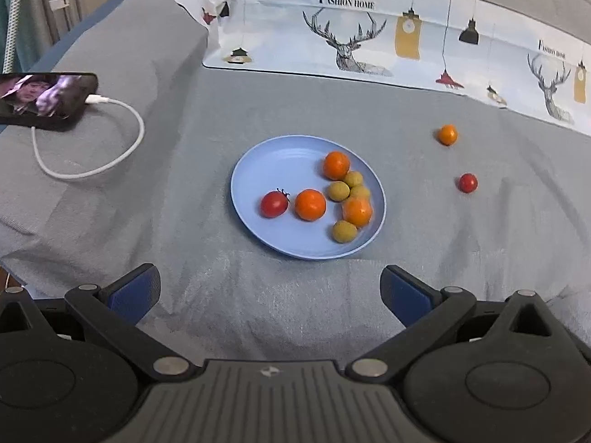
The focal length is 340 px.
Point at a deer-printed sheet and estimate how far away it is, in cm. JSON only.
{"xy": [303, 20], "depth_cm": 68.6}
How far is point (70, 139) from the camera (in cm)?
26.3
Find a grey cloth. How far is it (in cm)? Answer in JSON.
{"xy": [551, 184], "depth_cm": 48.9}
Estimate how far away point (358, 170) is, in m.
0.455
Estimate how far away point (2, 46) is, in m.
0.629
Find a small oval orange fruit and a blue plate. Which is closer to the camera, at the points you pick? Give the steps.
Small oval orange fruit: at (356, 209), depth: about 39.4 cm
Blue plate: at (288, 162), depth: about 46.2 cm
Compare the depths: 39.4 < 46.2
Answer: small oval orange fruit
